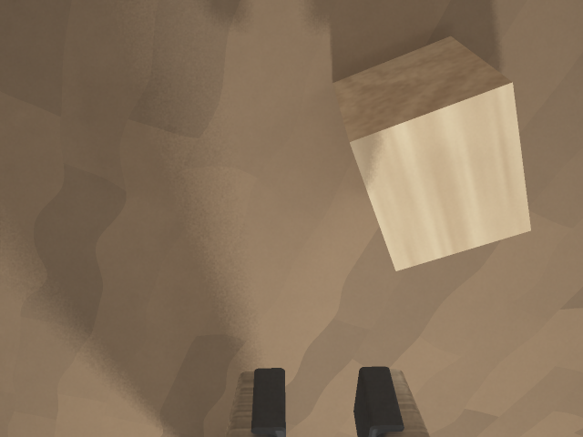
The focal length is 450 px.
The estimated distance from the spot at pixel (491, 49) to the block located at (437, 151) is 6.4cm.
From the spot at pixel (383, 7) to the spot at pixel (336, 116) it is 4.2cm.
The spot at pixel (336, 116) has a depth from the camera of 17.8cm.
Of the spot at pixel (386, 208) and the spot at pixel (5, 192), the one sitting further away is the spot at pixel (5, 192).
From the camera's viewpoint, the closer of the block located at (437, 151) and the spot at pixel (383, 7) is the block located at (437, 151).
With the spot at pixel (491, 49) set to zero depth, the spot at pixel (51, 425) sits at 13.1cm.
The estimated distance from the spot at pixel (51, 425) to the spot at pixel (386, 208) is 28.1cm.
